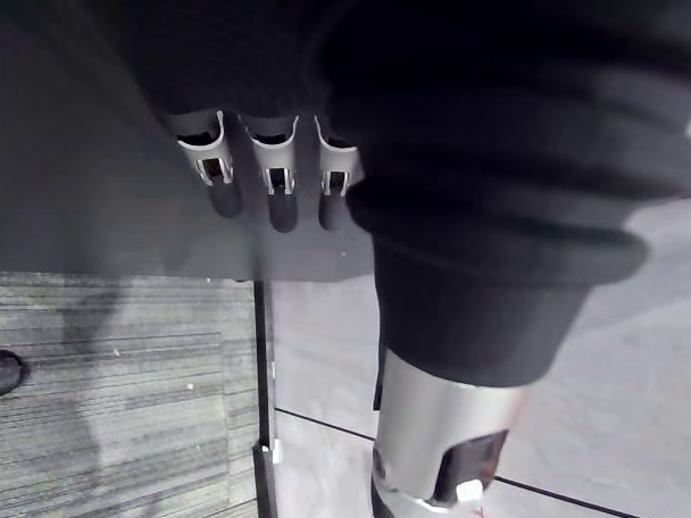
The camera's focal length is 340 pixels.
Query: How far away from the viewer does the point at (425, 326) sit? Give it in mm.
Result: 73 mm
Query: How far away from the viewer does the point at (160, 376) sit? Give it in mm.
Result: 686 mm
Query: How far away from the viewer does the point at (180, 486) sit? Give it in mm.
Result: 695 mm
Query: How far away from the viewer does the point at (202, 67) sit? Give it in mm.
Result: 65 mm
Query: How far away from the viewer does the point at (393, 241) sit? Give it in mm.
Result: 67 mm
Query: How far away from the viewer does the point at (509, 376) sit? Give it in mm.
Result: 72 mm
